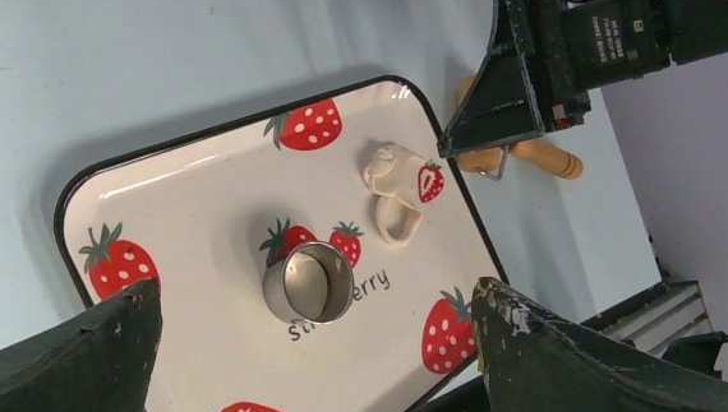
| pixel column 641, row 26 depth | 13.7 inches |
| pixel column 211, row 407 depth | 14.0 inches |
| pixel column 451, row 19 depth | 24.0 inches |
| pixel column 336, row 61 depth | 19.6 inches |
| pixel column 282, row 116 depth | 17.1 inches |
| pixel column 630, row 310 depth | 27.6 inches |
